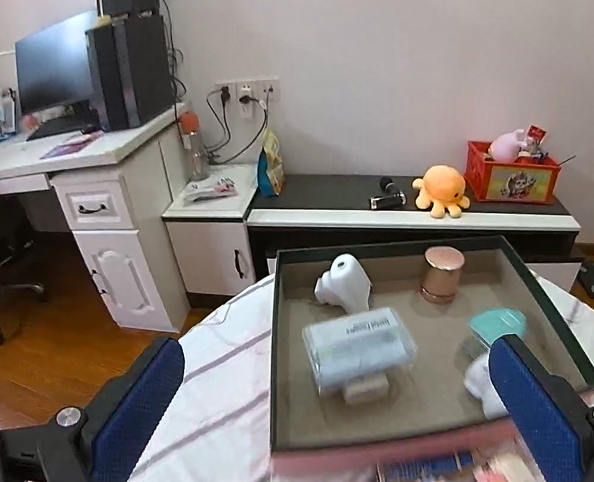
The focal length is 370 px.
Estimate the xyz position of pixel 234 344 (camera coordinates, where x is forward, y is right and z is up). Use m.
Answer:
(0.376, -0.067, -0.109)

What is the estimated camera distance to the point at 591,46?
0.956 m

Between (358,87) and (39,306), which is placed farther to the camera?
(39,306)

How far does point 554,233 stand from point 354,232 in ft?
2.344

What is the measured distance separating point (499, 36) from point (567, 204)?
838mm

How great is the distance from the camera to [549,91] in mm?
1112

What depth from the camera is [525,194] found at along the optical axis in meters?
1.156

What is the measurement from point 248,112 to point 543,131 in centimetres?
117.1

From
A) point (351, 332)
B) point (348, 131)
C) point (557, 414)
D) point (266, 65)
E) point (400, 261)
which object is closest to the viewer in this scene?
point (557, 414)

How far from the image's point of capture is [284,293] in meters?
0.426

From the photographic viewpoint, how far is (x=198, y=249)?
127.1cm

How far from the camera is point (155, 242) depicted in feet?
3.858

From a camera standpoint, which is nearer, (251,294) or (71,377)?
(251,294)

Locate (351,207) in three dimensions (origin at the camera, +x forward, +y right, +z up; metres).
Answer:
(1.217, 0.180, 0.112)

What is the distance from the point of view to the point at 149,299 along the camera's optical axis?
1235 millimetres

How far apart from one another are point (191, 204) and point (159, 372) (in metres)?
1.206

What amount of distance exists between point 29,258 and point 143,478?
186.9 cm

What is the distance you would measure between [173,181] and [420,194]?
875 millimetres

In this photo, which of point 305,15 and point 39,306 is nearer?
point 305,15

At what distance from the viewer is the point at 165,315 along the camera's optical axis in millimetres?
1268

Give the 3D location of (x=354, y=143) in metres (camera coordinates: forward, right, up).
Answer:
(1.371, 0.216, 0.375)

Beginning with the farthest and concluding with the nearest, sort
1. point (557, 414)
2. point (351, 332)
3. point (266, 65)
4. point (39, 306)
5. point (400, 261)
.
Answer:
point (39, 306) > point (266, 65) > point (400, 261) > point (351, 332) > point (557, 414)

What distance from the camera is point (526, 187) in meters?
1.144
